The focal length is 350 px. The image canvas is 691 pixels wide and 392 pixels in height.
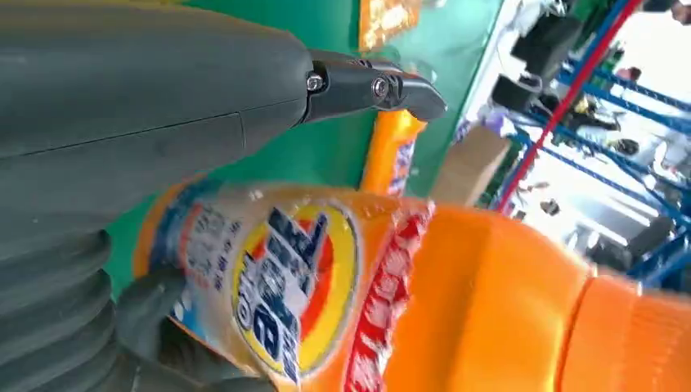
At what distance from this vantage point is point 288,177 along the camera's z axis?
17.22 inches

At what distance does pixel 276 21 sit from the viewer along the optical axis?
0.982 feet

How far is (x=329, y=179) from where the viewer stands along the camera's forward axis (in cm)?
52.1

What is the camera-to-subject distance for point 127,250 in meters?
0.306

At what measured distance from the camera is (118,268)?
1.022 feet
